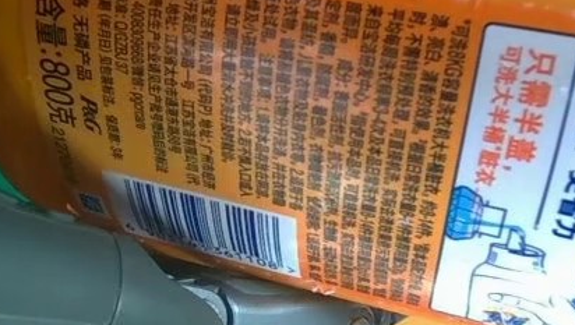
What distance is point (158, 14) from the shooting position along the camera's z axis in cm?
8.1

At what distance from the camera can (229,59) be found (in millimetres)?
80

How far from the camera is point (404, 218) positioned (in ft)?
0.27

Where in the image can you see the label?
(447, 117)

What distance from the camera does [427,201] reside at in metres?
0.08

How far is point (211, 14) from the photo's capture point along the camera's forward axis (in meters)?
0.08

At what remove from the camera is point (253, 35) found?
7.7 cm

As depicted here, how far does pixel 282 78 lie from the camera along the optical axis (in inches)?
3.11
